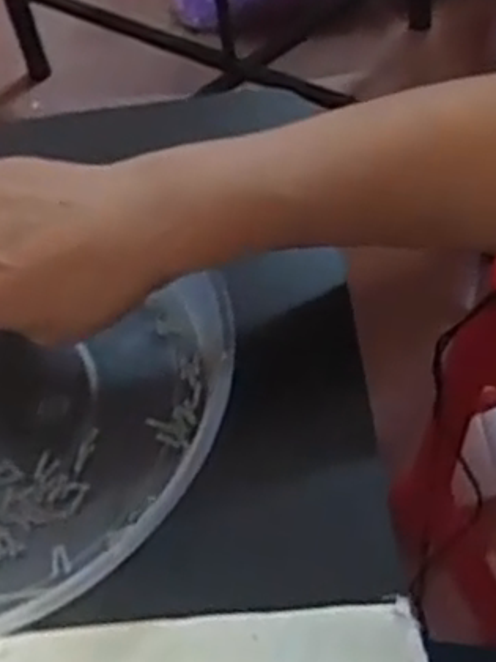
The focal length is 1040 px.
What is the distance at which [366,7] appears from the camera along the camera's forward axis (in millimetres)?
1769

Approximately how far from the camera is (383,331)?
1.129 metres

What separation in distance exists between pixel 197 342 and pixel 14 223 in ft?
0.344

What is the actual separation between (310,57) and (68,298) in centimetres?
145.8

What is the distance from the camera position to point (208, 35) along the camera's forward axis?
1826 millimetres

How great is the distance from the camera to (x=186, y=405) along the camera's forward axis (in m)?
0.453

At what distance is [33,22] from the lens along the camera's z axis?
5.527 ft

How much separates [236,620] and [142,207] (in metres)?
0.160

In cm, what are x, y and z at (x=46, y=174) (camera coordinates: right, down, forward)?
(-8.3, -6.5, 42.6)

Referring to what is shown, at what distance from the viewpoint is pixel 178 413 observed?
453mm

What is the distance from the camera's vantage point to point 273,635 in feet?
1.291

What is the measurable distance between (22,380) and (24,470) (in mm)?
45

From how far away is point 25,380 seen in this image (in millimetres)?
472

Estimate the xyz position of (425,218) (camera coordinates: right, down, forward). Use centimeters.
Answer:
(7.5, -4.8, 43.3)

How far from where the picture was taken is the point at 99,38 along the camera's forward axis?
174.3 centimetres

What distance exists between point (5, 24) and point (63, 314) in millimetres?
1380

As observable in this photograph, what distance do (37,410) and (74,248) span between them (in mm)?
86

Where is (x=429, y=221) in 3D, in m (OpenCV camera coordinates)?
(0.077, -0.046, 0.434)
